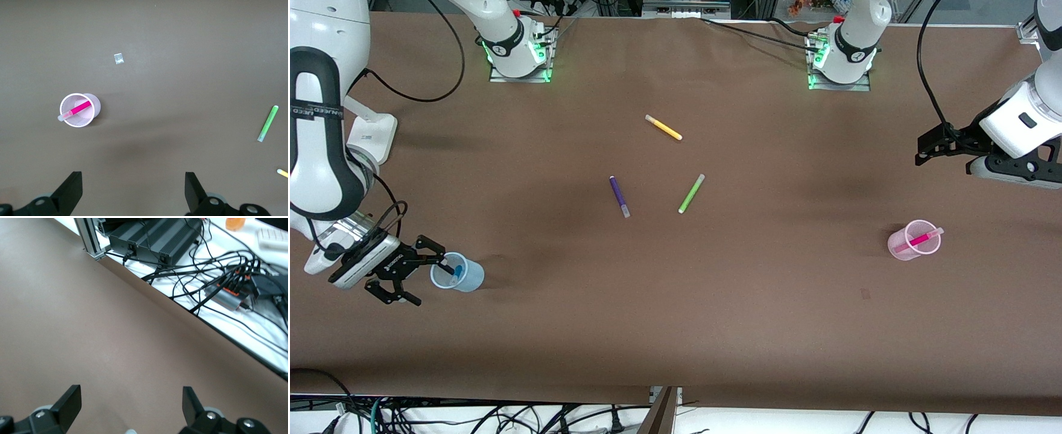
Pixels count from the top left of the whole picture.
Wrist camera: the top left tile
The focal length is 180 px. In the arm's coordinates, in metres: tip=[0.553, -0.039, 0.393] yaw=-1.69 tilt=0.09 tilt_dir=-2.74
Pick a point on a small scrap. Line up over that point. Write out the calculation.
Small scrap: at (118, 59)
Where the gripper would land: (136, 109)
Gap right in the image: about -0.051 m
Gap up in the image: about 0.157 m
Image right, in the arm's axes = (cos(yaw), sin(yaw)) = (cos(-1.69), sin(-1.69)) = (-0.119, -0.993)
Image up, in the arm's axes = (-sin(yaw), cos(yaw)) = (0.993, -0.119)
Move = gap right * image right + gap up * image up = -0.051 * (-0.119, -0.993) + 0.157 * (0.993, -0.119) = (0.162, 0.032) m
New position = tip + move = (0.553, -0.039) + (0.162, 0.032) = (0.715, -0.007) m
Distance to move = sqrt(0.162^2 + 0.032^2) = 0.165 m
Lined up to begin with (within 0.02 m)? 0.165 >= 0.02, so no
